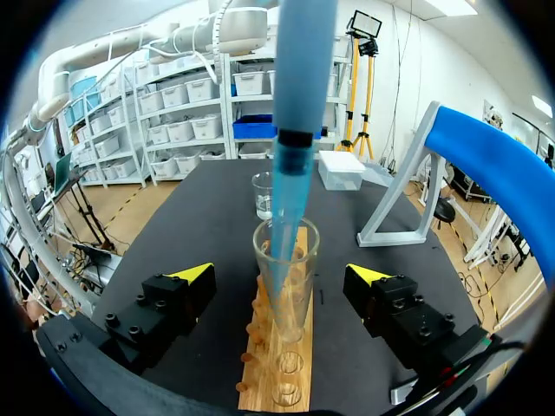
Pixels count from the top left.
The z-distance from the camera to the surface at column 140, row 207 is 166.7 centimetres.
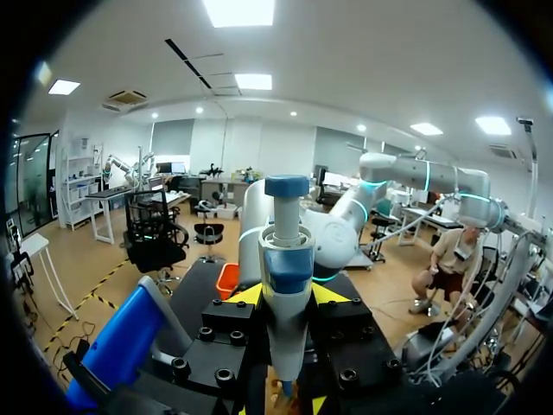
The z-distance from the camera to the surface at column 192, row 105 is 331.9 centimetres.
